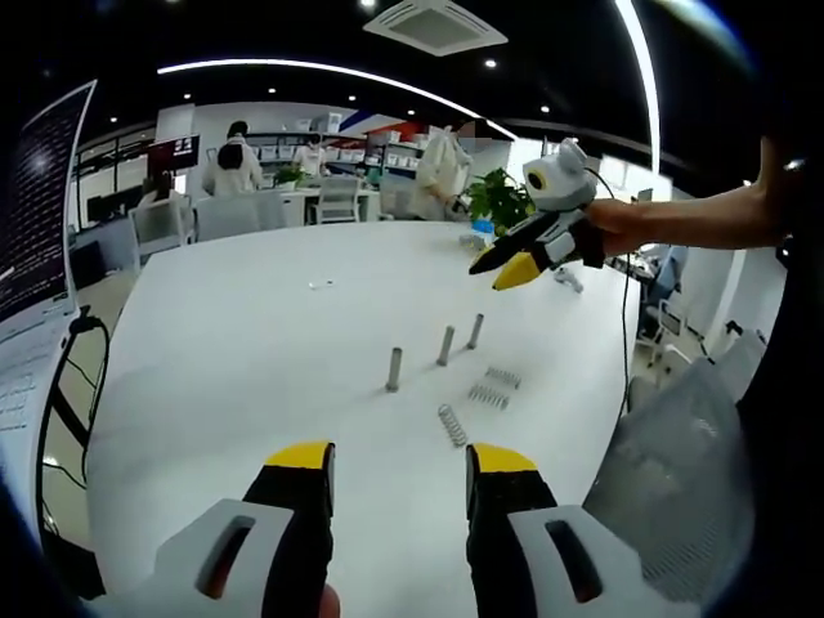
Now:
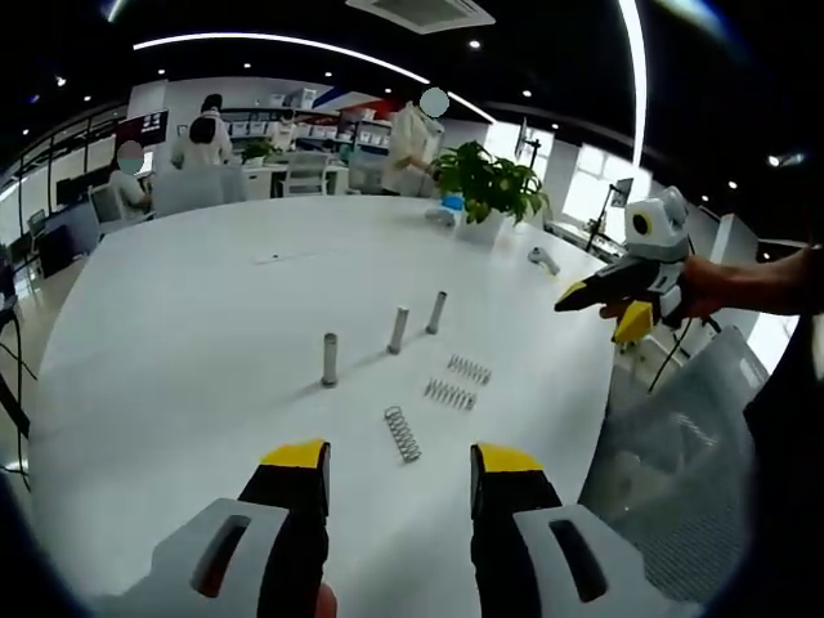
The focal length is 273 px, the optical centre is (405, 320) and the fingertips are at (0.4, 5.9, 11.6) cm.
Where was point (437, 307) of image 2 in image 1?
[475, 327]
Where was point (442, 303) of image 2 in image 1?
[480, 323]
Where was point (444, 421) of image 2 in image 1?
[485, 417]
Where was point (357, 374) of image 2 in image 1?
[415, 381]
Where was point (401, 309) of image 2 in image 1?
[449, 327]
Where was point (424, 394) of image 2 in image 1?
[468, 396]
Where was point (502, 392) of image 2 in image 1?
[529, 394]
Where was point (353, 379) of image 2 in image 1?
[412, 385]
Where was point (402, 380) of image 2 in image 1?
[450, 385]
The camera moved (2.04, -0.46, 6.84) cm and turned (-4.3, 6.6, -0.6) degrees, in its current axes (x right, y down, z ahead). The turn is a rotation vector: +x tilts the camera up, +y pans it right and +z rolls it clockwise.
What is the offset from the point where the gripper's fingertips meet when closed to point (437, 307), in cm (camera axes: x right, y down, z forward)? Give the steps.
Match in image 1: (475, 327)
Lens distortion: small
With the camera's turn undone = (475, 327) rotated by (4.3, -6.6, 0.6) degrees = (442, 307)
Parallax in x = 442 − 437 = 5 px, too small to triangulate
Estimated depth ≈ 34.7 cm
Right of the camera = (x − centre x) × depth ÷ focal length = (437 − 405) × 34.7 ÷ 273 = 4.1 cm
Down from the camera = (y − centre y) × depth ÷ focal length = (307 − 320) × 34.7 ÷ 273 = -1.7 cm
From the fingertips = (right, down, depth) − fingertips = (4.1, -1.7, 34.7) − (0.4, 5.9, 11.6) = (3.7, -7.6, 23.1) cm
Between the fingers? no
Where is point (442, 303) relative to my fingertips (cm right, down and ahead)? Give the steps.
Match in image 1: (480, 323)
Lens distortion: small
With the camera's turn undone = (480, 323) rotated by (4.3, -6.6, 0.6) degrees = (447, 303)
Parallax in x = 447 − 442 = 5 px, too small to triangulate
Estimated depth ≈ 34.4 cm
Right of the camera = (x − centre x) × depth ÷ focal length = (442 − 405) × 34.4 ÷ 273 = 4.7 cm
Down from the camera = (y − centre y) × depth ÷ focal length = (303 − 320) × 34.4 ÷ 273 = -2.1 cm
From the fingertips = (right, down, depth) − fingertips = (4.7, -2.1, 34.4) − (0.4, 5.9, 11.6) = (4.3, -8.0, 22.8) cm
Between the fingers? no
